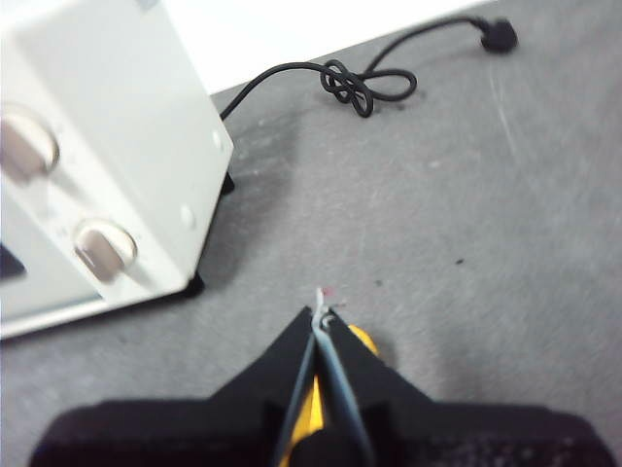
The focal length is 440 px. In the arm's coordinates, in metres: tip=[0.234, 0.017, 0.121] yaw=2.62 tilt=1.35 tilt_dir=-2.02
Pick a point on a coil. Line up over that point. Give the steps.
Coil: at (360, 87)
Going straight down, the gripper lands: below the image
Gap right in the image ≈ 0.028 m
Gap up in the image ≈ 0.398 m
Image right, in the arm's axes = (cos(yaw), sin(yaw)) = (cos(2.62), sin(2.62)) = (-0.867, 0.498)
Image up, in the arm's axes = (-sin(yaw), cos(yaw)) = (-0.498, -0.867)
Move = gap right × image right + gap up × image up = 0.028 × (-0.867, 0.498) + 0.398 × (-0.498, -0.867) = (-0.222, -0.331) m
Goal = tip + move = (0.234, 0.017) + (-0.222, -0.331) = (0.012, -0.314) m
Length of the move = √((-0.222)² + (-0.331)²) = 0.399 m
Already lined up (within 0.02 m)? 0.399 ≥ 0.02, so no
